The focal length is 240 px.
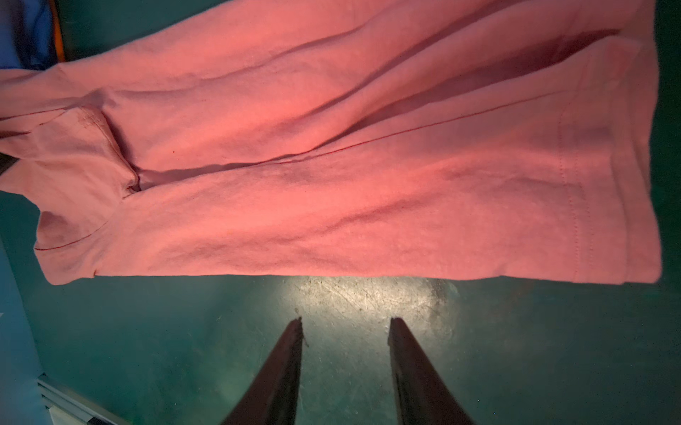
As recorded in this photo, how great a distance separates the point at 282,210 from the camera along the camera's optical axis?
19.7 cm

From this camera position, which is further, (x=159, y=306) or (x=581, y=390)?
(x=159, y=306)

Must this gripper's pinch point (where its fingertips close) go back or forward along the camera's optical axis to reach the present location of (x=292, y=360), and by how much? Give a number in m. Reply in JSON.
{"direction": "back", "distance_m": 0.017}

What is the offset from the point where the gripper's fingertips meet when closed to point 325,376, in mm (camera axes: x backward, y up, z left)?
(-140, -110, 13)

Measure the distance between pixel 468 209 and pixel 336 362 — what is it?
0.179 metres

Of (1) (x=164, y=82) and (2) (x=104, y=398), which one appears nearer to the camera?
(1) (x=164, y=82)

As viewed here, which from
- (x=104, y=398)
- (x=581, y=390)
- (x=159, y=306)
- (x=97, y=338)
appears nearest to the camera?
(x=581, y=390)

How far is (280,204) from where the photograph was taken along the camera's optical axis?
0.637 ft

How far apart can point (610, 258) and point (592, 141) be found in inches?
2.33

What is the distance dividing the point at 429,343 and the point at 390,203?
4.41 inches

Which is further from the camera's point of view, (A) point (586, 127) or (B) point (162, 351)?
(B) point (162, 351)

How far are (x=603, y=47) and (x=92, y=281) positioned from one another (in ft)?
1.914

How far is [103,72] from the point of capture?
0.236 m

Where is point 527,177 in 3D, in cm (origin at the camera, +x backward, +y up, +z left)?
(-13.7, 1.3, -10.8)

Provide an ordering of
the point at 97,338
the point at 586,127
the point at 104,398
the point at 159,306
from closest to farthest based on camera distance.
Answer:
the point at 586,127, the point at 159,306, the point at 97,338, the point at 104,398

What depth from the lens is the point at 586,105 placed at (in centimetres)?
12.1

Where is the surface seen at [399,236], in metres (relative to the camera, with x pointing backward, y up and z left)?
(-0.168, -0.023, -0.042)

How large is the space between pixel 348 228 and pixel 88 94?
12.04 inches

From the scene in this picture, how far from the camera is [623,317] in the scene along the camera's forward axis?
0.144 m

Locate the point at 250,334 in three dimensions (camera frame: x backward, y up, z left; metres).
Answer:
(-0.261, -0.136, 0.098)

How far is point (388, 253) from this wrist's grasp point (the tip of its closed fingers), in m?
0.089

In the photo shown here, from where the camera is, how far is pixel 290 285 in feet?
0.750

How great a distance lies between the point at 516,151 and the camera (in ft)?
0.446

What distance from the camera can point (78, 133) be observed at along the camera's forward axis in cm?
25.5

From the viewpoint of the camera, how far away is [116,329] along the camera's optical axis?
0.362 meters

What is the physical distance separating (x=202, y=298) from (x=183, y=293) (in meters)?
0.032

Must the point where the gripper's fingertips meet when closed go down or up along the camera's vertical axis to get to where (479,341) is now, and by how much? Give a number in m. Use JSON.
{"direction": "down", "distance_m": 0.047}
